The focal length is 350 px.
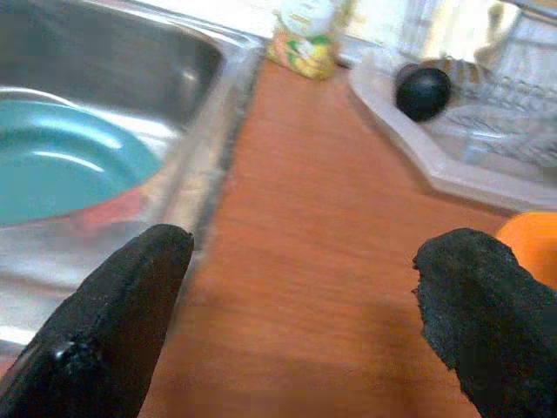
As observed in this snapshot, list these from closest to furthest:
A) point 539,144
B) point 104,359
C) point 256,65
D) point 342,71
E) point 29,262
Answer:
point 104,359
point 29,262
point 539,144
point 256,65
point 342,71

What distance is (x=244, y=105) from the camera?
0.290 metres

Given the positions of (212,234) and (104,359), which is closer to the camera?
(104,359)

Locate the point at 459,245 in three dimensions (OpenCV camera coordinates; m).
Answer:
(0.044, 0.010, 0.085)

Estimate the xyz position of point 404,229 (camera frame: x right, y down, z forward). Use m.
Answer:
(0.075, 0.014, 0.208)

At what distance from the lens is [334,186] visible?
0.744 ft

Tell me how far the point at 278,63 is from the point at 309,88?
0.204 ft

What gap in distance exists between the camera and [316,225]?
192 mm

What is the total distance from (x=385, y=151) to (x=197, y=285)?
0.203 metres

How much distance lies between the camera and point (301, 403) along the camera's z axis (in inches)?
4.65

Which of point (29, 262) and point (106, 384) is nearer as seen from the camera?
point (106, 384)

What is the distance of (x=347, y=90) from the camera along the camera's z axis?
0.392 metres

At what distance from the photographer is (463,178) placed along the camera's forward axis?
0.236 meters

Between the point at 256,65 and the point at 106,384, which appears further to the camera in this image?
the point at 256,65

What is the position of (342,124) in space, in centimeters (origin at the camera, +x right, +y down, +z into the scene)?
(5.7, -7.3, 31.2)

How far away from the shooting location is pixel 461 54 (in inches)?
14.47

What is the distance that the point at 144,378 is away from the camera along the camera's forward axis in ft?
0.239

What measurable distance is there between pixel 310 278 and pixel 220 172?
8.1cm

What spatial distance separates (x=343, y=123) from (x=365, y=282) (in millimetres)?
187

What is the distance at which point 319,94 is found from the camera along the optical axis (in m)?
0.359

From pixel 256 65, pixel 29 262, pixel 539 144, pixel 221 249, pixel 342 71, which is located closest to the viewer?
pixel 29 262

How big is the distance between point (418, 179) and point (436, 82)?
85 mm

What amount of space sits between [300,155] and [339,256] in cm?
9.6
